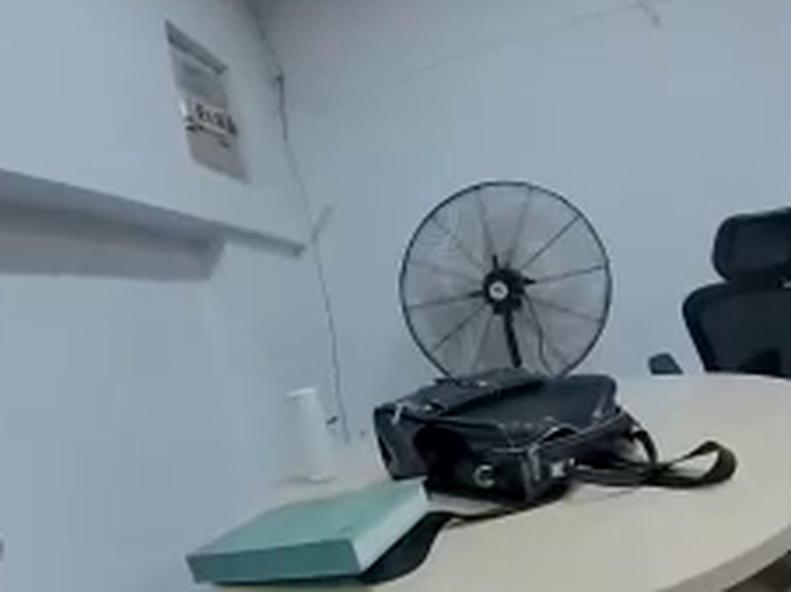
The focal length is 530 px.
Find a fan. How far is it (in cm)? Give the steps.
Location: (505, 278)
Edge pixels: (400, 280), (607, 280)
Apparent size = 607 − 400 = 207 px
Actual size ≈ 76.1 cm
Depth = focal length × actual size / apparent size = 530 × 76.1 / 207 = 194.8 cm
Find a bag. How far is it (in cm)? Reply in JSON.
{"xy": [516, 439], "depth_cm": 57.1}
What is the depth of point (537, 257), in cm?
182.6
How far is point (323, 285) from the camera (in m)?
2.352
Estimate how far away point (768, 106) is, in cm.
170.1
